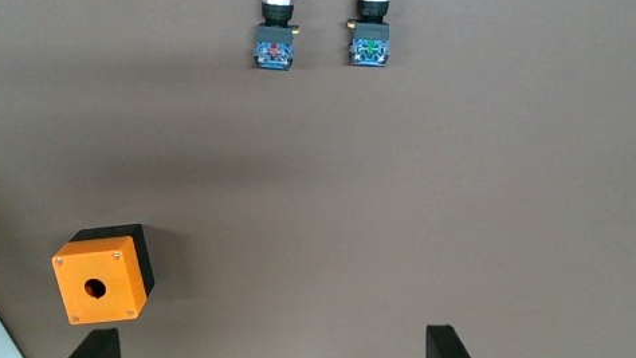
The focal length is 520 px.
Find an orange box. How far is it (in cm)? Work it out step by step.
Position in the image: (101, 276)
Opposite edges: (57, 283), (150, 268)
Apparent span = sqrt((150 - 57)^2 + (283 - 268)^2) = 94 px
True span ≈ 9.1 cm
Distance from the camera = focal length * true span / apparent span = 520 * 9.1 / 94 = 50.3 cm
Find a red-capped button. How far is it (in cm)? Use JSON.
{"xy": [277, 28], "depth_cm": 47.5}
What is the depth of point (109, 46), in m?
0.510
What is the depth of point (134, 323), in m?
0.597
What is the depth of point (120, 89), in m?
0.521
